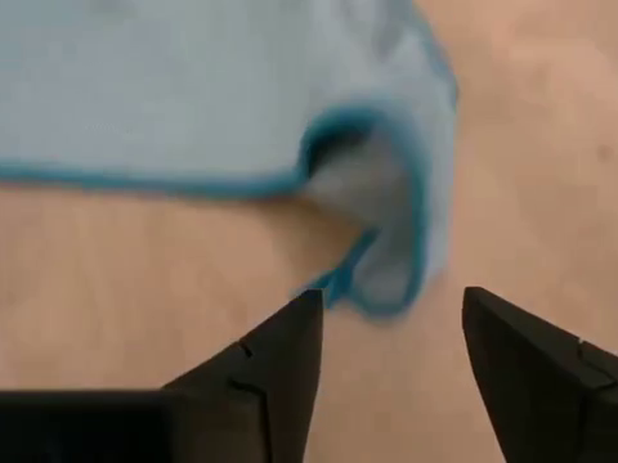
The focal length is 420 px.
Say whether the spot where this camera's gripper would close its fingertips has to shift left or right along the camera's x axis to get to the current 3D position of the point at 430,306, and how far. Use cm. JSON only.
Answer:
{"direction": "right", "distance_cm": 2.3}

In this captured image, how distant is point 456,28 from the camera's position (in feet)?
0.645

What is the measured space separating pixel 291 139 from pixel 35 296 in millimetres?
106

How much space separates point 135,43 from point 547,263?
196 millimetres

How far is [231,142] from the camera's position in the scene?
171 millimetres

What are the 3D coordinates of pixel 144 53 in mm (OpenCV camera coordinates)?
(-70, -76, 186)

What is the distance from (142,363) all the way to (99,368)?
13 millimetres

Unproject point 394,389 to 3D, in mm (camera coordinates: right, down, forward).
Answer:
(29, 54, 139)

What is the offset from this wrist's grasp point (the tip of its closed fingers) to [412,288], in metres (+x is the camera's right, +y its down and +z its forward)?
(0.017, 0.002, 0.044)

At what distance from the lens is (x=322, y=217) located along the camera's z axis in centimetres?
16.1

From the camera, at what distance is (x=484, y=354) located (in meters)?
0.088

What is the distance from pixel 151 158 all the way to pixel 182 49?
0.055 m

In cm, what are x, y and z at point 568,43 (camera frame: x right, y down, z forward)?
(13.0, -9.5, 19.6)

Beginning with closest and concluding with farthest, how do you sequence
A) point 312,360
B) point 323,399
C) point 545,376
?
point 545,376
point 312,360
point 323,399

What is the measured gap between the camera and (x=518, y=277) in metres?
0.153

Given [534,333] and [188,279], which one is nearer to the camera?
[534,333]

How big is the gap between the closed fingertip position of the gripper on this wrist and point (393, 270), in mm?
48

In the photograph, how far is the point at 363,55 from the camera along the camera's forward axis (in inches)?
7.43

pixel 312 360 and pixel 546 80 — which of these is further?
pixel 546 80

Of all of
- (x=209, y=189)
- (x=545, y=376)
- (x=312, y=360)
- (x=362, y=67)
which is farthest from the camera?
(x=362, y=67)

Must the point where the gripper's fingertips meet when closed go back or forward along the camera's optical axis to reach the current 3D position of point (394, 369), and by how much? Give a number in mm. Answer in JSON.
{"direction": "forward", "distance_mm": 34}

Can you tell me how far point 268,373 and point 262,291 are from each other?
0.088 metres

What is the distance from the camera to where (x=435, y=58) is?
18.9 cm

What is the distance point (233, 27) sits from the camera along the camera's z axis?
192 mm

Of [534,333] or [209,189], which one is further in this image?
[209,189]

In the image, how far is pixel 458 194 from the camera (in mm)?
165

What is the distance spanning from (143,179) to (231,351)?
11.3cm
